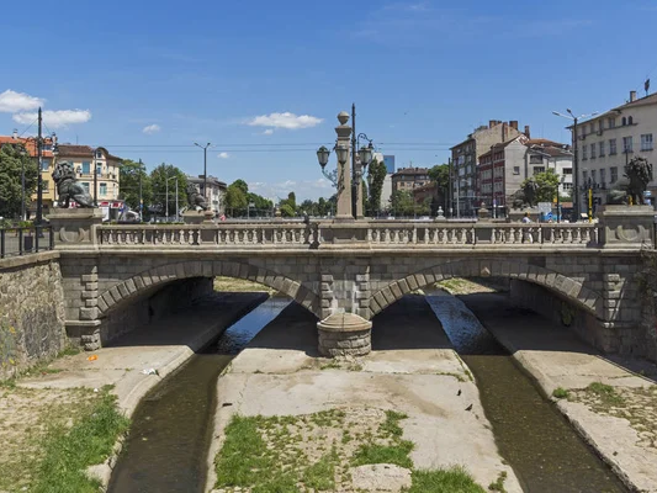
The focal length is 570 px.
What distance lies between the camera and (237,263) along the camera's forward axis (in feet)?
69.3

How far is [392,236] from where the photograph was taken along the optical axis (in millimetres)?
20674

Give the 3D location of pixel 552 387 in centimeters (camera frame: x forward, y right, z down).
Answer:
(1677, 671, 422)

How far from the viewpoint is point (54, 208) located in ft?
70.5

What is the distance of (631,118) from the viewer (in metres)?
61.9

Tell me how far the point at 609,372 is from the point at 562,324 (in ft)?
22.6

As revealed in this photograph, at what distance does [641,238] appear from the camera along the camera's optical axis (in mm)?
19712

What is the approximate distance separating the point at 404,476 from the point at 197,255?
1263 cm

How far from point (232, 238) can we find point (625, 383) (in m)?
14.0

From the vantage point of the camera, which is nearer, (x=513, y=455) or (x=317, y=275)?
(x=513, y=455)

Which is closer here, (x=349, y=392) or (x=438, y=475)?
(x=438, y=475)

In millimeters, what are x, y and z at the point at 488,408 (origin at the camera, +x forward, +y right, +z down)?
(16002, 4562, 4616)

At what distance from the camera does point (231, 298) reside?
1370 inches

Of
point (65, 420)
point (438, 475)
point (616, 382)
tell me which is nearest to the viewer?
point (438, 475)

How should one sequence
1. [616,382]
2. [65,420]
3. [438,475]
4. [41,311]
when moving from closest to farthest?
[438,475], [65,420], [616,382], [41,311]

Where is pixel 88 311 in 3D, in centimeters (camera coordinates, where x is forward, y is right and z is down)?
(2174, -916, 247)

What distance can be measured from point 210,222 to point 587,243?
15.6 m

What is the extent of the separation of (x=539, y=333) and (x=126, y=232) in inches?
682

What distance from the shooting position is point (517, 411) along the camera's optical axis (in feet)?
51.7

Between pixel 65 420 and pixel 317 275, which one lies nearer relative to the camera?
pixel 65 420

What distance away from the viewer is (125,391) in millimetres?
16784

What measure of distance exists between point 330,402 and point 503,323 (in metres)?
13.7

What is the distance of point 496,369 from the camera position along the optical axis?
783 inches
